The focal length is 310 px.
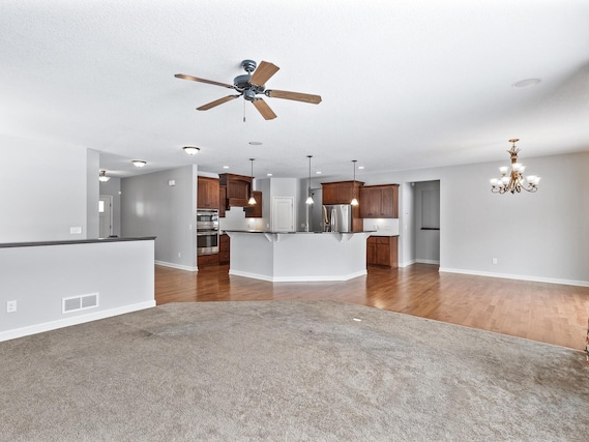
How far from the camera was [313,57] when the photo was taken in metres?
2.55

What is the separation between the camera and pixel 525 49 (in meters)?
2.44

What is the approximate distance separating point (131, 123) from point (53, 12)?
2.41m

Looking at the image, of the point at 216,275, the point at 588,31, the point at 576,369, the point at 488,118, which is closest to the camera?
the point at 588,31

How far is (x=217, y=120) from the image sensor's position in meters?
4.23

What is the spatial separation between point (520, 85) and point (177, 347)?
4.31 meters

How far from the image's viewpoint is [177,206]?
8.16 m

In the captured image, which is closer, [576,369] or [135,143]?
[576,369]

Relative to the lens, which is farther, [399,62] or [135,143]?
[135,143]

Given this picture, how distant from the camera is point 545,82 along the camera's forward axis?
3.03m

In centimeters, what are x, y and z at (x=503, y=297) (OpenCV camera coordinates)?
(350, 128, 523)

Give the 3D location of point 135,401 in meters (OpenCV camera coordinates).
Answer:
(-1.14, 1.29, 2.22)

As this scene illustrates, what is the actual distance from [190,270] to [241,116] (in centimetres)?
497

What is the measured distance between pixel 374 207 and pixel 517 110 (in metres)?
5.38

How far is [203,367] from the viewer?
8.94ft

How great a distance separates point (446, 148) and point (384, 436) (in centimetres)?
526

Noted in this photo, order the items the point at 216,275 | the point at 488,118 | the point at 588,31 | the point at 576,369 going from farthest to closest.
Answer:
the point at 216,275 → the point at 488,118 → the point at 576,369 → the point at 588,31

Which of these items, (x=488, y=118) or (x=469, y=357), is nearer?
(x=469, y=357)

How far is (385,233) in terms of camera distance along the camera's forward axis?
9.13m

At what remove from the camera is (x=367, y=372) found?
2669mm

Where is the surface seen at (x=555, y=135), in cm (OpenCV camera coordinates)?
(410, -135, 491)

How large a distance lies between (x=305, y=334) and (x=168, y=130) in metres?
3.55

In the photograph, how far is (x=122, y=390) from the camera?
2353 millimetres
